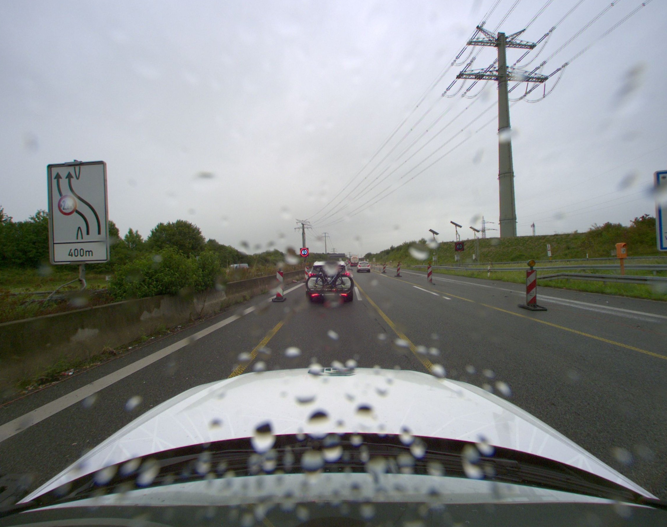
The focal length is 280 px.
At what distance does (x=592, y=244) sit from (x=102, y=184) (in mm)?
64112

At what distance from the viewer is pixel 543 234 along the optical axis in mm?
57723

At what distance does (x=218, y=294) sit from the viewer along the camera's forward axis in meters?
9.45

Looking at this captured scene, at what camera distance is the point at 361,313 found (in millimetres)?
8315

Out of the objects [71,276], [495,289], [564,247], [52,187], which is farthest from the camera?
[564,247]

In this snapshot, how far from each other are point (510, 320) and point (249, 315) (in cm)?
683

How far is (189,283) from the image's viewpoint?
7.23m

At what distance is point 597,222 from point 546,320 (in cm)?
6183

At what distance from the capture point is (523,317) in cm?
749

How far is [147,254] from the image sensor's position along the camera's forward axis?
7.80 m

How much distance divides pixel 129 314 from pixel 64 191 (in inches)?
112

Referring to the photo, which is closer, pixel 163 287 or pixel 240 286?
pixel 163 287

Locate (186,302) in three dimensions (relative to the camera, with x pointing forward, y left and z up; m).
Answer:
(7.53, 3.95, -1.03)

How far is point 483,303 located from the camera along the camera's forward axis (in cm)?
986

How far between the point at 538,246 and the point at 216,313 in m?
62.8

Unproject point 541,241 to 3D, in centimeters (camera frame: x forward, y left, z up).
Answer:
(5556, -3968, 411)

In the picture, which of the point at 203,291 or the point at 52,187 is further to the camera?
the point at 203,291

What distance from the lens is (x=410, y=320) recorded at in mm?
7221

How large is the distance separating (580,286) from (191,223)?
69444mm

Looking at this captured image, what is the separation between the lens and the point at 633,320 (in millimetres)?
6895

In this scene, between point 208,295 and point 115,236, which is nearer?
point 115,236

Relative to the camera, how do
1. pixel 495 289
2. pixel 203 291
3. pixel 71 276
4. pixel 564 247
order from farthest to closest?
pixel 564 247, pixel 71 276, pixel 495 289, pixel 203 291

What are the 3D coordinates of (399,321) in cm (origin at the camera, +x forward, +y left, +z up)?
(713, -162, -143)
